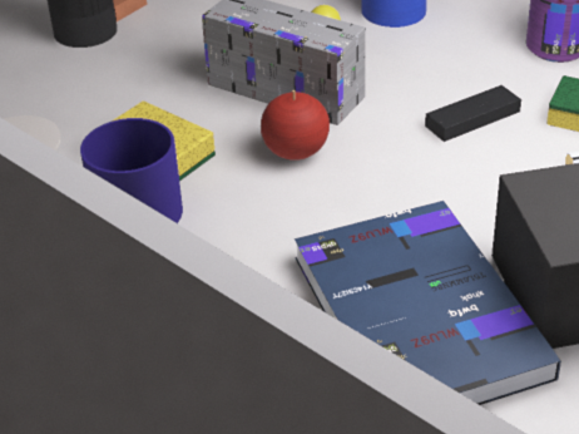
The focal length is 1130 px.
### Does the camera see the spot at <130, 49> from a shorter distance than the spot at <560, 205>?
No

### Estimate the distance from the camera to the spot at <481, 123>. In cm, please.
Roughly 119.3 cm

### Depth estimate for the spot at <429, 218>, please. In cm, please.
Roughly 104.8 cm

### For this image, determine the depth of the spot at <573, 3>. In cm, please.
Roughly 123.4 cm

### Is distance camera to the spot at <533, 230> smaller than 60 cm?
No

